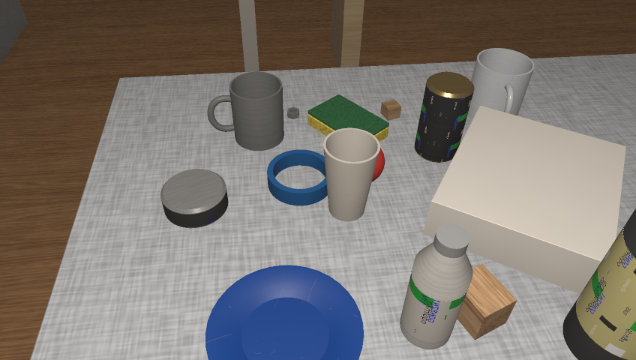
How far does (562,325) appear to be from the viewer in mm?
554

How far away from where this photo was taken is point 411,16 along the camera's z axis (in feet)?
8.365

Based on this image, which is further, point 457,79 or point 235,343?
point 457,79

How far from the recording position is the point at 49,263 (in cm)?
136.1

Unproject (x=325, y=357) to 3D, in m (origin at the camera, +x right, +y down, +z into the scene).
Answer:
(0.007, 0.183, 0.515)

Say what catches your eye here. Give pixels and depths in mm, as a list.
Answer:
- cube [391,109]: 818 mm
- can [194,198]: 640 mm
- mug [500,85]: 773 mm

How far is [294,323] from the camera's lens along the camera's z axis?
545mm

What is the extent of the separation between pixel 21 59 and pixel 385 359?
7.360 feet

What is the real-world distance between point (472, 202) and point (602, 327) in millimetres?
189

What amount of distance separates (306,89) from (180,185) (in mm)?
336

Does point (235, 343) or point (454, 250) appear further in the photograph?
point (235, 343)

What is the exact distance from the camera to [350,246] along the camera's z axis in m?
0.632

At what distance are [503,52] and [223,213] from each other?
52.8 cm

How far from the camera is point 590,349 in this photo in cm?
50.4

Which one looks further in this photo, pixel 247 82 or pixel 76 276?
pixel 247 82

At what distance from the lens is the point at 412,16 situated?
2.550 metres

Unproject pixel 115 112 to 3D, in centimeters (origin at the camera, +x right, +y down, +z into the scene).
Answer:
(-33.8, -11.2, 83.5)

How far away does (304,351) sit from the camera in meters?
0.521
